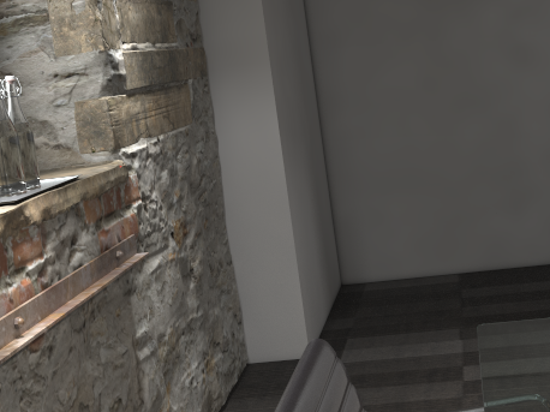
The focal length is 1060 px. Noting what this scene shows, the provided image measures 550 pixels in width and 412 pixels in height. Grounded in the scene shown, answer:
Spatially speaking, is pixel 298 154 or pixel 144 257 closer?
pixel 144 257

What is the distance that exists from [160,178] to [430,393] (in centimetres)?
131

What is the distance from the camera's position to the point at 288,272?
4.70 m

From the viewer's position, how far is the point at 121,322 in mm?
3225

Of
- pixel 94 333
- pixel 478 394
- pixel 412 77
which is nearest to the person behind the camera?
pixel 94 333

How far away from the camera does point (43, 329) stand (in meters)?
2.47

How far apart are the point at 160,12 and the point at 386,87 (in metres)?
2.16

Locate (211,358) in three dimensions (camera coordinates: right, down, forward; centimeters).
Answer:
(-24, 58, 416)

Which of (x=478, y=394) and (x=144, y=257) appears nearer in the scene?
(x=144, y=257)

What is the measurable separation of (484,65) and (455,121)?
346mm

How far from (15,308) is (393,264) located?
3.77m

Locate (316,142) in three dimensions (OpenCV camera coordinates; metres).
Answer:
(0.22, -0.34, 5.72)

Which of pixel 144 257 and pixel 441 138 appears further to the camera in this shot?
pixel 441 138

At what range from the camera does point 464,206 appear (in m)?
5.89

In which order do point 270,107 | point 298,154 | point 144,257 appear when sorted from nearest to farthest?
point 144,257
point 270,107
point 298,154

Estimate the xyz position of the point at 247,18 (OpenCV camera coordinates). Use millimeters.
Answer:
(-117, -807, 4548)

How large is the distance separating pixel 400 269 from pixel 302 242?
50.4 inches

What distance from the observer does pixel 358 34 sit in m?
5.83

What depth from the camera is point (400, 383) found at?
4225mm

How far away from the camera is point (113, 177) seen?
10.4ft

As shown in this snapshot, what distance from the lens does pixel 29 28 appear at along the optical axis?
3304 millimetres

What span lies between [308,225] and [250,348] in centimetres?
68

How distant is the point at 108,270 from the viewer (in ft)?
9.98
